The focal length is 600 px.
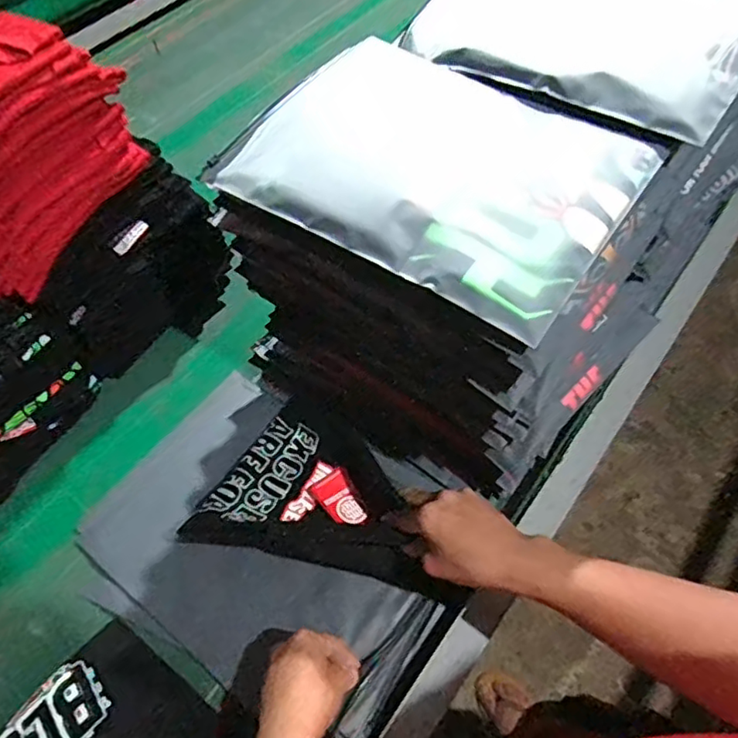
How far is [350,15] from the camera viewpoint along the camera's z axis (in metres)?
1.26

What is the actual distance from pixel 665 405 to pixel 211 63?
1.40m

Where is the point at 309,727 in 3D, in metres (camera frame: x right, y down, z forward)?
(-0.045, 0.269, 0.448)

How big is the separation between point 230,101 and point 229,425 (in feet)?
2.48

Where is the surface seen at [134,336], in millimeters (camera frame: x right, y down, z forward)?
(-298, -41, 757)

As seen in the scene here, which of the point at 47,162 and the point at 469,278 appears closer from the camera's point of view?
the point at 469,278

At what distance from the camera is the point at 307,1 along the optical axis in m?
1.26

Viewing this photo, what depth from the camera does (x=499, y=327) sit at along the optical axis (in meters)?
0.44

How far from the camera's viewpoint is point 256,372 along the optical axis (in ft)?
2.54

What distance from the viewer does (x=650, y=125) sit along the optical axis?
0.53m

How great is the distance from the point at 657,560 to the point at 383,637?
3.618 ft

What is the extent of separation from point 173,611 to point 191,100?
0.97m

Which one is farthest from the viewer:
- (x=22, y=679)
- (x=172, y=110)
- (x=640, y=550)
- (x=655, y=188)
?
(x=640, y=550)

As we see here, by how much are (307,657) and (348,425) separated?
26.8 cm

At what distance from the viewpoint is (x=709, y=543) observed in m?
1.49

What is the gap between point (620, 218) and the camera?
48.9 cm

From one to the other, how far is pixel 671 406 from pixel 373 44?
1.37 m

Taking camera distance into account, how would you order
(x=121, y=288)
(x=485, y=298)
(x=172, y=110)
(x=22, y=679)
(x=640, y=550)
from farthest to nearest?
(x=640, y=550) > (x=172, y=110) > (x=121, y=288) > (x=22, y=679) > (x=485, y=298)

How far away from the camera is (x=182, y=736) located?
21.31 inches

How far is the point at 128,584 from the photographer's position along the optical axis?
628 millimetres

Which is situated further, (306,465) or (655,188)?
(306,465)

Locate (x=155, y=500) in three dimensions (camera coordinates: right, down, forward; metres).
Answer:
(-0.246, 0.152, 0.690)

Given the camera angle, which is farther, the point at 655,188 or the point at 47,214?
the point at 47,214
